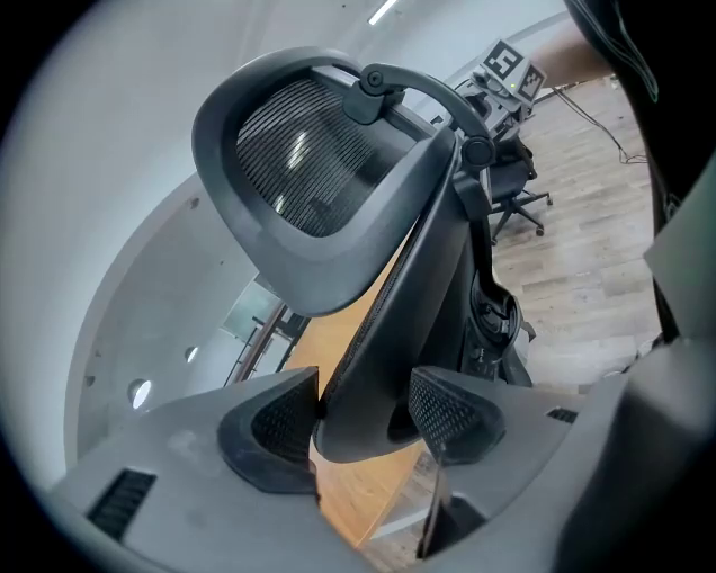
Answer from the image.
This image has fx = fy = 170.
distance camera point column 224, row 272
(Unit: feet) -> I'd estimate 15.2 ft.
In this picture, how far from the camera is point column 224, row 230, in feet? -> The depth is 12.9 ft.
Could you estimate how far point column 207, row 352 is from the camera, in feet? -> 15.5 ft.
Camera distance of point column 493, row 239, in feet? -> Depth: 3.9 ft.
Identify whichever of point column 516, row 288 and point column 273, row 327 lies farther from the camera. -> Point column 273, row 327, it's more distant.
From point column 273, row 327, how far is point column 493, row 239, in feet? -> Just about 6.3 ft.
